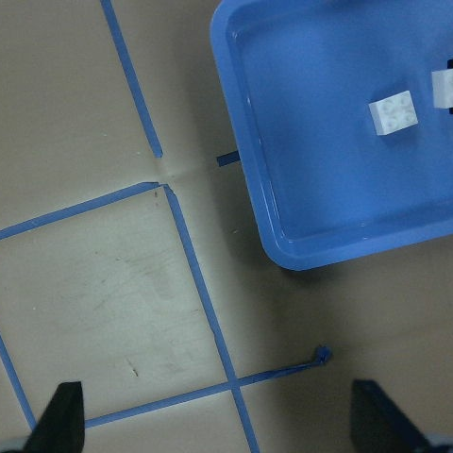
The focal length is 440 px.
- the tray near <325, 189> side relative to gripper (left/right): Right
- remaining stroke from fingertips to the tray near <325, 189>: 0.30 metres
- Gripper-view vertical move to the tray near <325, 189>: Up
